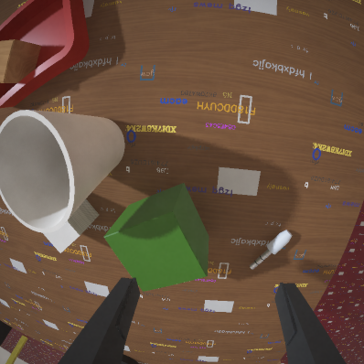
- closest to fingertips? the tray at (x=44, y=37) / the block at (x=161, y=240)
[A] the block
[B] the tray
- A
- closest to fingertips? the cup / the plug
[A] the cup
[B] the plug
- B
